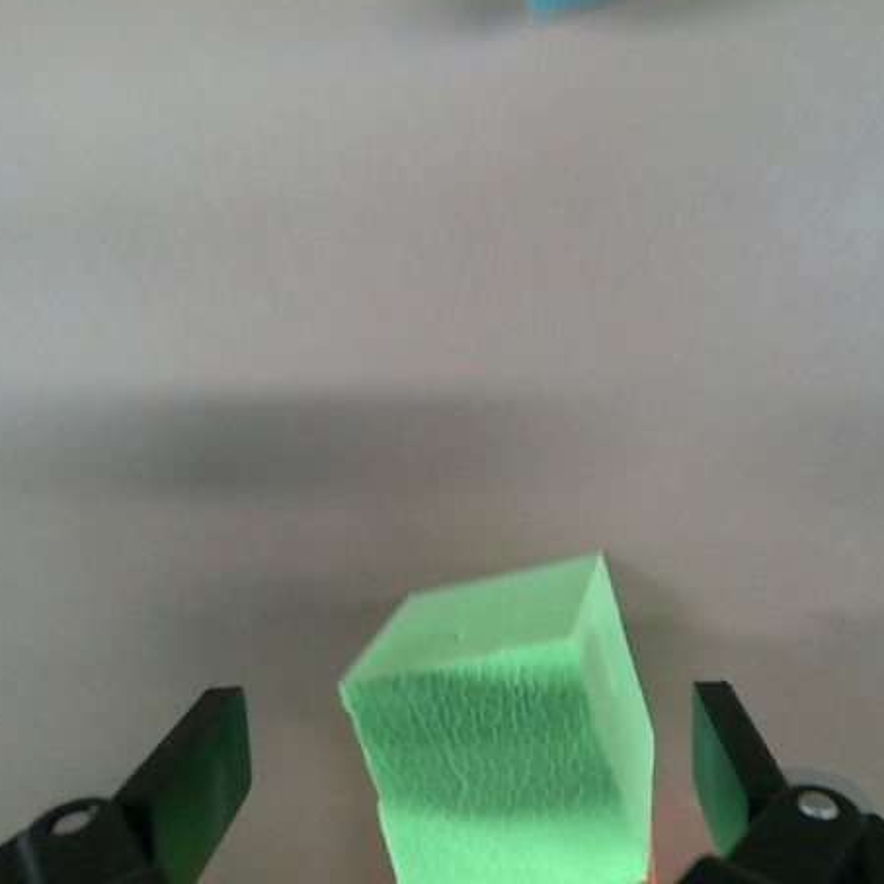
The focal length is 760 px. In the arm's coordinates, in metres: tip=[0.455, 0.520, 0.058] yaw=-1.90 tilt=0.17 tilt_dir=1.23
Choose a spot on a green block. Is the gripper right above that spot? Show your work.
Green block: at (502, 730)
Where the gripper would land: (472, 693)
Error right in the image ≈ 0.009 m
Error up in the image ≈ -0.003 m
Image right, in the arm's axes = (cos(yaw), sin(yaw)) = (cos(-1.90), sin(-1.90)) = (-0.323, -0.946)
Image up, in the arm's axes = (-sin(yaw), cos(yaw)) = (0.946, -0.323)
Move = error right × image right + error up × image up = 0.009 × (-0.323, -0.946) + (-0.003) × (0.946, -0.323) = (-0.006, -0.008) m
New position = tip + move = (0.455, 0.520) + (-0.006, -0.008) = (0.449, 0.512) m
Distance to move = √((-0.006)² + (-0.008)²) = 0.010 m
Lined up (within 0.02 m)? 0.010 < 0.02, so yes
